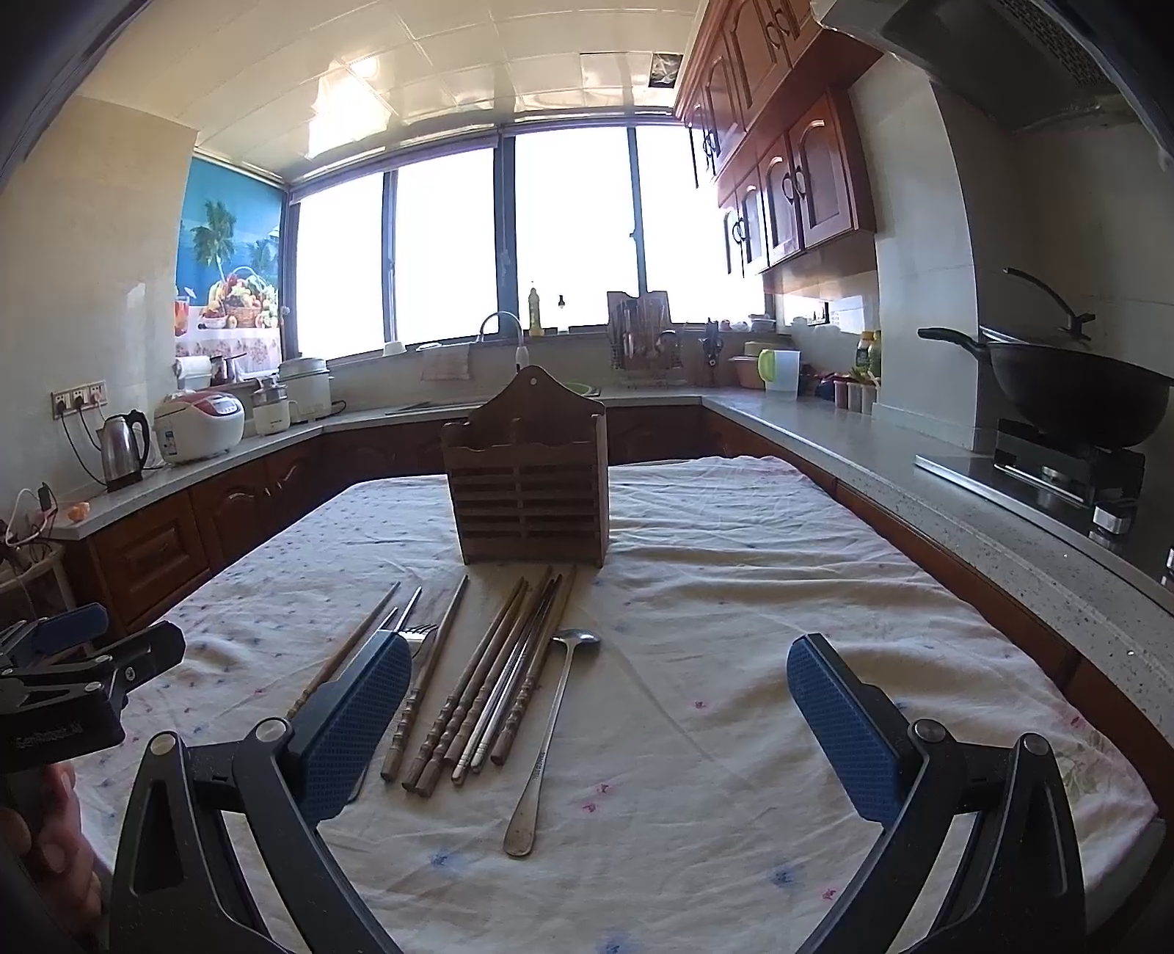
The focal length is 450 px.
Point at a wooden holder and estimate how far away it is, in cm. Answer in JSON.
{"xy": [530, 478], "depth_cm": 40.2}
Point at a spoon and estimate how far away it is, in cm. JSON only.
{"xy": [551, 734], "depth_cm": 22.0}
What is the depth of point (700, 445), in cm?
150.5
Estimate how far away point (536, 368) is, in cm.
43.9
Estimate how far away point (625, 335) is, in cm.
174.1
